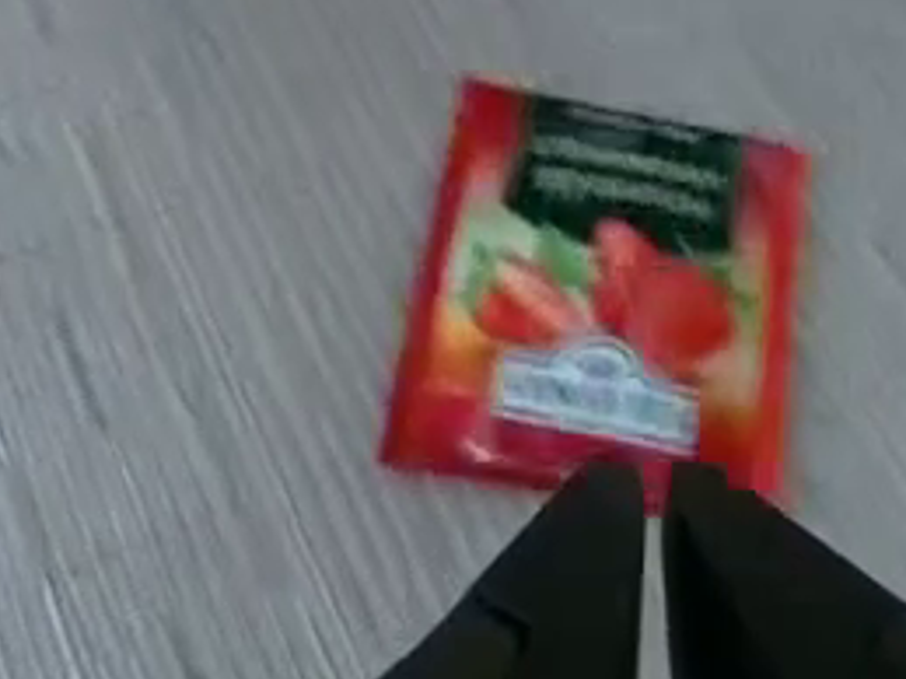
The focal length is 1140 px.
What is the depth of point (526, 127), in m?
0.203
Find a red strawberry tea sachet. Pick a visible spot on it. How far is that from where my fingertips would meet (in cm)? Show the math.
Where the fingertips would meet: at (675, 518), depth ≈ 11.0 cm
Red strawberry tea sachet: at (610, 260), depth ≈ 19.4 cm
Forward = object depth − fingertip depth = 19.4 − 11.0 = 8.4 cm
Right of the fingertips ≈ -0.3 cm
Down from the fingertips ≈ -2.9 cm
Straight-line distance = √(forward² + right² + down²) = √(8.4² + (-0.3)² + (-2.9)²) = 8.9 cm
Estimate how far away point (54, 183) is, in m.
0.191
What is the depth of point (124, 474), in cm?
17.2
